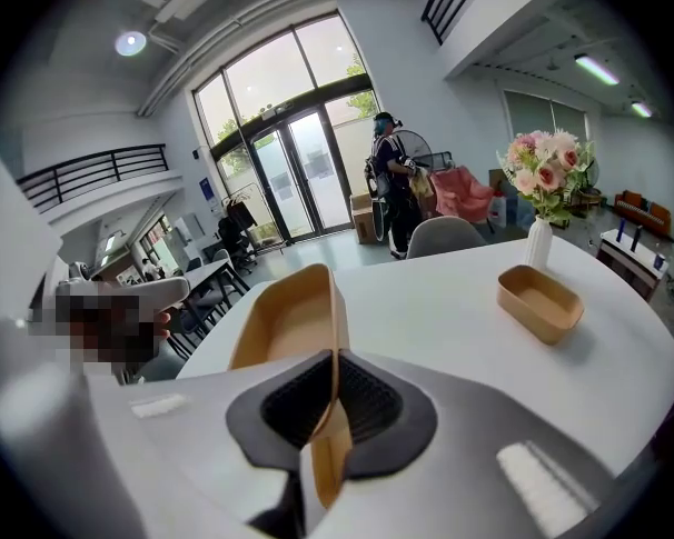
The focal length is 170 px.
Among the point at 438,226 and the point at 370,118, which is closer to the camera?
the point at 438,226

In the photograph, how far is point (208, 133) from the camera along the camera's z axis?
256.3cm

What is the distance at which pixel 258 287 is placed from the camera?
645 millimetres

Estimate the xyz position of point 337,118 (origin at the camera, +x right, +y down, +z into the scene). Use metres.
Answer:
(0.017, -2.708, 2.387)

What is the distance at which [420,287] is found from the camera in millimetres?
382

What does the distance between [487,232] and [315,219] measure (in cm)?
310.1

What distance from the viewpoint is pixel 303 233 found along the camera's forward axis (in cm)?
370.9

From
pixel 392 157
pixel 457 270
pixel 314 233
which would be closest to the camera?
pixel 457 270

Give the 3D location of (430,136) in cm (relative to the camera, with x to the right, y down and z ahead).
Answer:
(154.3, -217.3, 209.0)

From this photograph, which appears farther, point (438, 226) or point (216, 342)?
point (438, 226)

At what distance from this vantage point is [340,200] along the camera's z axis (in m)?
3.22

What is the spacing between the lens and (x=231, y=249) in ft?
10.37

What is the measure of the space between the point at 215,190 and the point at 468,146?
5.05 metres

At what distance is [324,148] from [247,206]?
6.860 feet

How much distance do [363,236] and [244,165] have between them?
9.742ft

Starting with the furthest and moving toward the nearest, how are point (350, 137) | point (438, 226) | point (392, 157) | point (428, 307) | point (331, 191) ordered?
point (331, 191)
point (350, 137)
point (392, 157)
point (438, 226)
point (428, 307)

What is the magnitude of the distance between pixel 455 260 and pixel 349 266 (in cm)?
183.9

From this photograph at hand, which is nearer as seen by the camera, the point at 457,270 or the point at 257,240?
the point at 457,270

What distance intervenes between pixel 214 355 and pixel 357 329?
39.4 centimetres

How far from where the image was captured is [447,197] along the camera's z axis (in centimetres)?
177.3

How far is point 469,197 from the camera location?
6.006 feet

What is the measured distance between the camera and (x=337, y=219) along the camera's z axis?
11.324 feet

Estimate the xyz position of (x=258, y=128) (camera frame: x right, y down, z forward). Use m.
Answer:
(-1.534, -2.770, 2.513)
